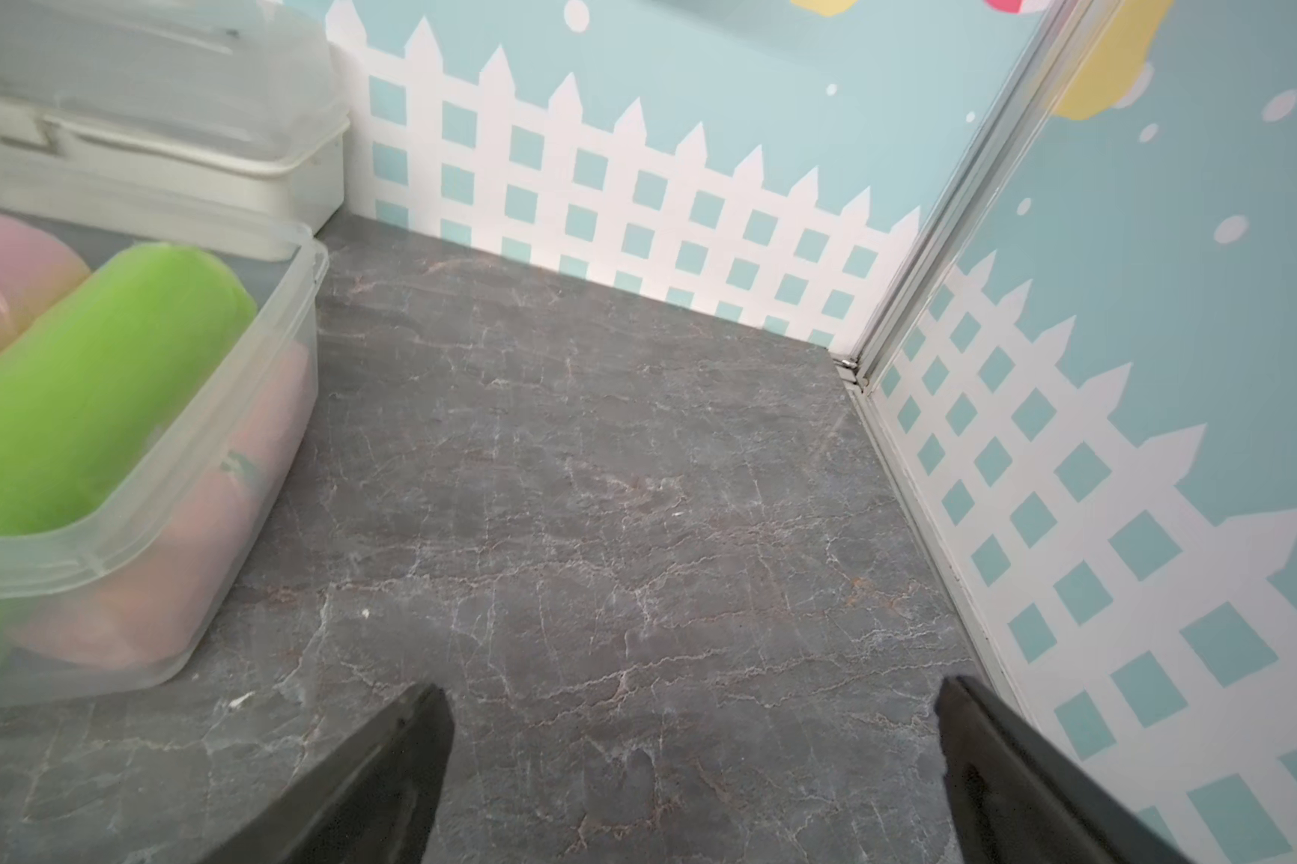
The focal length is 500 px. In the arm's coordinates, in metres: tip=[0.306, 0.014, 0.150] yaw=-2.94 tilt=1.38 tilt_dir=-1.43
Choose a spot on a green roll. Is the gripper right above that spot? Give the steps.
Green roll: at (97, 388)
Spot straight below the gripper: below the picture
Gap right in the picture ≈ -0.196 m
Gap up in the picture ≈ 0.101 m
Picture right, in the arm's axes = (cos(yaw), sin(yaw)) = (cos(-2.94), sin(-2.94)) = (-0.980, -0.200)
Picture up, in the arm's axes = (-sin(yaw), cos(yaw)) = (0.200, -0.980)
Move = gap right × picture right + gap up × picture up = -0.196 × (-0.980, -0.200) + 0.101 × (0.200, -0.980) = (0.212, -0.060) m
New position = tip + move = (0.306, 0.014) + (0.212, -0.060) = (0.518, -0.046) m
Length of the move = √(0.212² + (-0.060)²) = 0.220 m
Lined up (within 0.02 m)? 0.220 ≥ 0.02, so no
